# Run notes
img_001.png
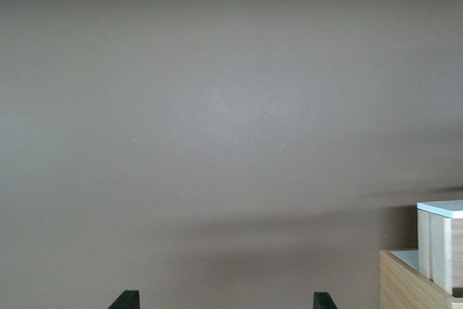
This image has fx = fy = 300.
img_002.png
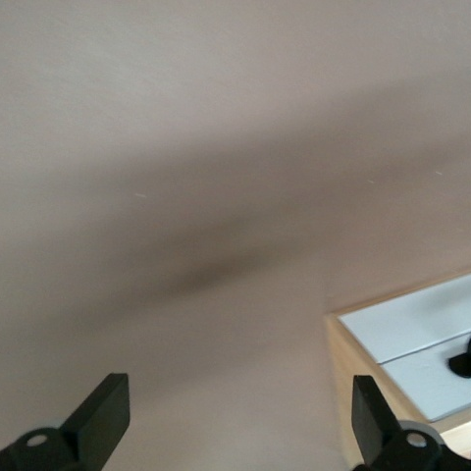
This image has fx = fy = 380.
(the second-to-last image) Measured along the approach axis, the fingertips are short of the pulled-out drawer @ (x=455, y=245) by 205 millimetres.
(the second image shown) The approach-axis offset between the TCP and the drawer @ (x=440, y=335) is 246 millimetres.
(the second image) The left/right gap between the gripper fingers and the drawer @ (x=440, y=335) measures 201 millimetres right.
